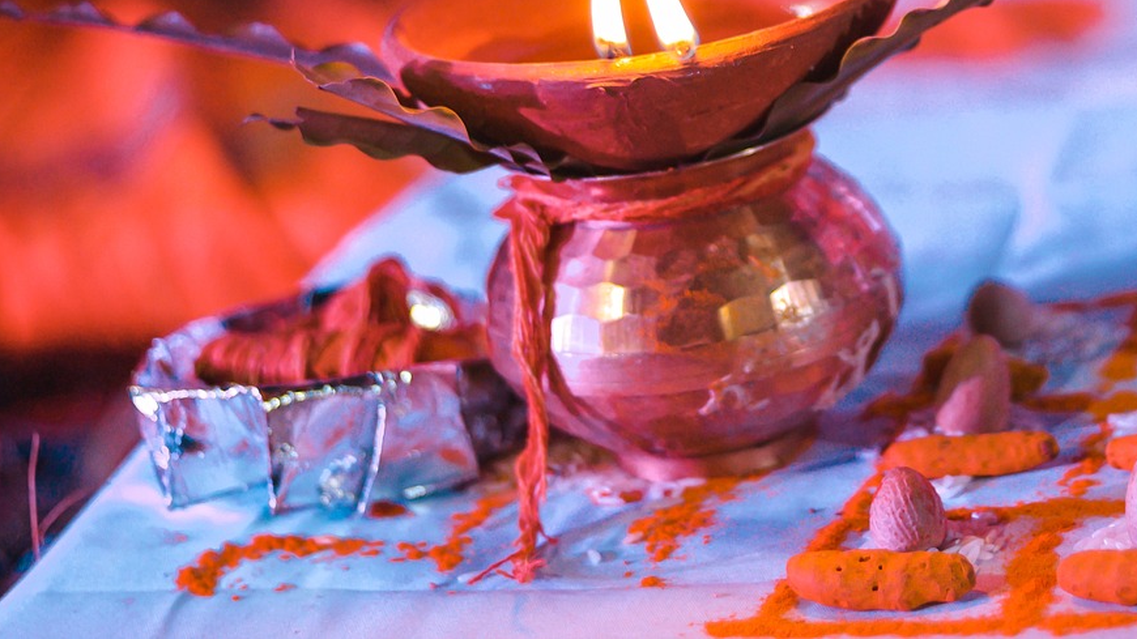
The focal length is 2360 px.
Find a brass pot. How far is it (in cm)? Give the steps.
Pixel: (699, 305)
Opposite edges: (492, 331), (899, 277)
Size in pixels = sqrt((899 - 492)**2 + (331 - 277)**2) = 411 px
Physical size ~ 10.2 cm
Depth = focal length * physical size / size in pixels = 2360 * 10.2 / 411 = 58.6 cm
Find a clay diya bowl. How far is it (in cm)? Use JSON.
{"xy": [646, 96], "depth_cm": 55.0}
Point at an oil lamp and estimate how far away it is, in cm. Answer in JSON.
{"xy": [671, 216], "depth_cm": 58.2}
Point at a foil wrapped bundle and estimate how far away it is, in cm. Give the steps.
Pixel: (328, 408)
Opposite edges: (144, 418), (515, 399)
Size in pixels = sqrt((515 - 144)**2 + (418 - 399)**2) = 371 px
Physical size ~ 9.5 cm
Depth = focal length * physical size / size in pixels = 2360 * 9.5 / 371 = 60.4 cm
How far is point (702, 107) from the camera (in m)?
0.557
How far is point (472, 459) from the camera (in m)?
0.616
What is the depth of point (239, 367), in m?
0.615
